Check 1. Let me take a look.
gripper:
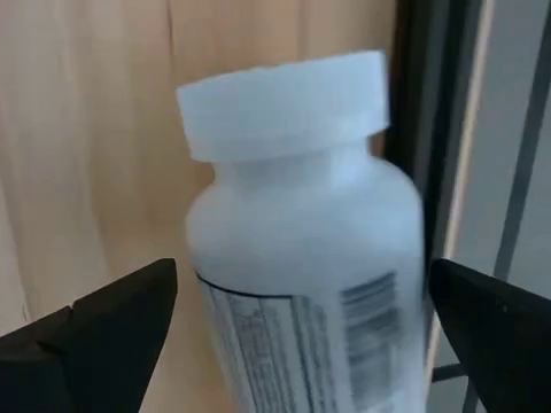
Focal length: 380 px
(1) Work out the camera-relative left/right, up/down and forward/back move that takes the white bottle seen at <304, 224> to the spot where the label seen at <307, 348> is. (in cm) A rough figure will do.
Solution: right: 0 cm; down: 3 cm; forward: 1 cm
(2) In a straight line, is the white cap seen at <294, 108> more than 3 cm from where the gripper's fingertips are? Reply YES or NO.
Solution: YES
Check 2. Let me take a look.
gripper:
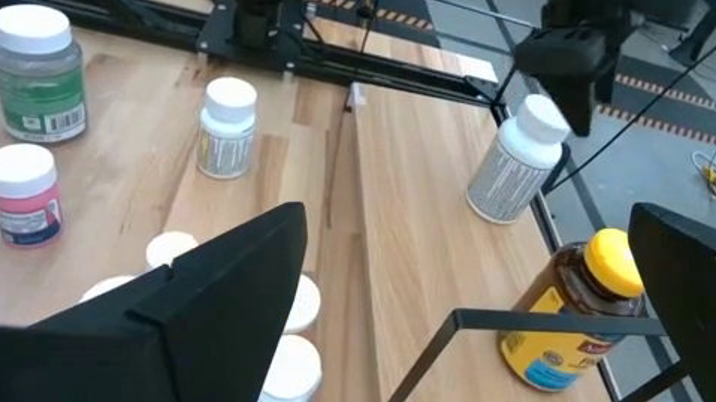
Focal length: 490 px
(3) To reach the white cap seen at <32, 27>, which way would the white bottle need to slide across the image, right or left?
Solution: left
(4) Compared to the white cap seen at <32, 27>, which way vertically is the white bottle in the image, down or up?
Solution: down
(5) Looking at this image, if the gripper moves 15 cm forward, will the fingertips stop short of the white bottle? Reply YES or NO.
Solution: YES
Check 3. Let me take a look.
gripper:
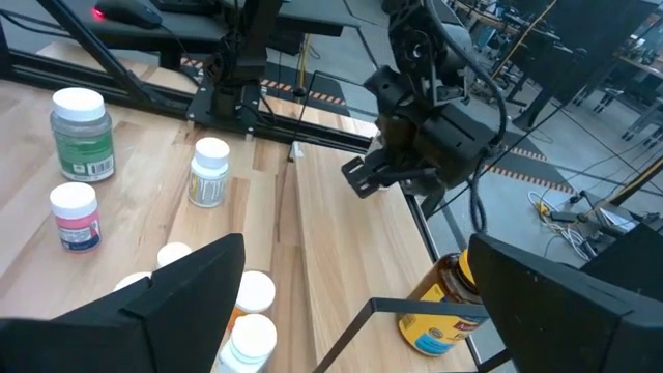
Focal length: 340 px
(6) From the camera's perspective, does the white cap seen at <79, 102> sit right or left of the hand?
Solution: left
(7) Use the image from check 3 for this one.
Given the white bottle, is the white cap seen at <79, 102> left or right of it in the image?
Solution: left
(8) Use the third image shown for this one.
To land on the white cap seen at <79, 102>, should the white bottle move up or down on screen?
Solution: up
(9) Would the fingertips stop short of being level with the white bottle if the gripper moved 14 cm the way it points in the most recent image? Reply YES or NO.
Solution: YES
